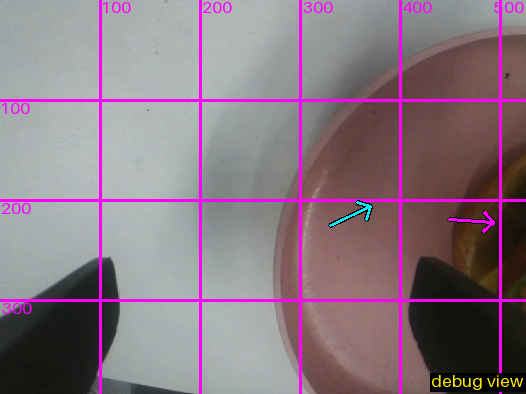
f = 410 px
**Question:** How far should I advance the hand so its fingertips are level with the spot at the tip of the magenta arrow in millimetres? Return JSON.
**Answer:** {"value_mm": 63}

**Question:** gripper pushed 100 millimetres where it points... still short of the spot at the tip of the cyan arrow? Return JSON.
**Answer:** {"value": false}

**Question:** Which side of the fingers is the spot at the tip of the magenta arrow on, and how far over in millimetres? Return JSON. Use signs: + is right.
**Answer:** {"right_mm": 104}

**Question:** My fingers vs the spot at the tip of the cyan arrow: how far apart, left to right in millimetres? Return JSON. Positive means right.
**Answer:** {"right_mm": 54}

